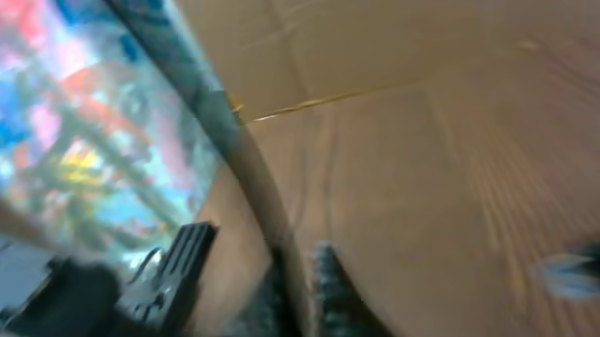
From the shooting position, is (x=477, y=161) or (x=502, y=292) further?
(x=477, y=161)

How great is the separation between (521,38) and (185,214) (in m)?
1.06

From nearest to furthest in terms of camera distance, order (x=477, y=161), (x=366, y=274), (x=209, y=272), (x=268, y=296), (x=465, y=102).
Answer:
(x=268, y=296), (x=366, y=274), (x=477, y=161), (x=209, y=272), (x=465, y=102)

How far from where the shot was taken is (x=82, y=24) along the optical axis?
77.1 cm

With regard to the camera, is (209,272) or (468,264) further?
(209,272)

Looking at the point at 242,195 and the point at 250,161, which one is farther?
the point at 250,161

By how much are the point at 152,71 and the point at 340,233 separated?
0.68 meters

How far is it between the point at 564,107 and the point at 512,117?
63 millimetres

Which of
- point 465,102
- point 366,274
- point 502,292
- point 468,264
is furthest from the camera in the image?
point 465,102

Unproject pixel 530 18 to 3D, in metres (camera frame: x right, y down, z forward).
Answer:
(0.428, -0.278, 0.569)

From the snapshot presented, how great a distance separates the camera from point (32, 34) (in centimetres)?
79.2

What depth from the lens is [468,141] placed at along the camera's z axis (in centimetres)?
46.2

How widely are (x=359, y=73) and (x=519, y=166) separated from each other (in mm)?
382

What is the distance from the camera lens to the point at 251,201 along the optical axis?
0.55m

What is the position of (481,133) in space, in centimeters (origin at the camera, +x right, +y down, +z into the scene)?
(27.3, -5.2, 46.4)

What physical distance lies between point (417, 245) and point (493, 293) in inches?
3.48

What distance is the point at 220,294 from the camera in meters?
0.41

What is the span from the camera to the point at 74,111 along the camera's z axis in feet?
2.97

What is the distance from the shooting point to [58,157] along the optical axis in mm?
1012

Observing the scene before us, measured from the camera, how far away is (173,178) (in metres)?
1.00

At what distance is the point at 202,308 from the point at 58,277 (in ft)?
0.59

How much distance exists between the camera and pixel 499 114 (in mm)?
480

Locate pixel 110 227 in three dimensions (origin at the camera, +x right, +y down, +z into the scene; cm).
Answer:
(-74.3, 22.9, 119.5)
